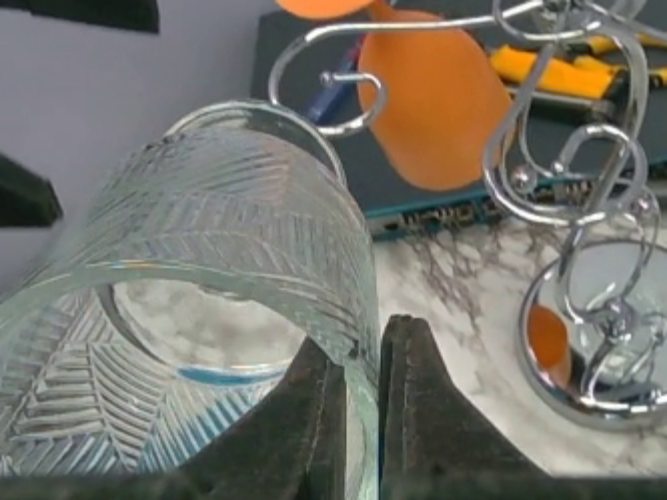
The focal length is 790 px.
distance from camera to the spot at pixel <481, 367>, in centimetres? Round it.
59 centimetres
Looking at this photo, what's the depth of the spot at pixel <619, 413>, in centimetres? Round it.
52 centimetres
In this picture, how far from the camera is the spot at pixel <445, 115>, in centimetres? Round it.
42 centimetres
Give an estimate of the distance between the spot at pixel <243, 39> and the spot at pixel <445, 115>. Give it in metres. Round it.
0.49 metres
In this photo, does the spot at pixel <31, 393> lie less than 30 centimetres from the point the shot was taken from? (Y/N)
Y
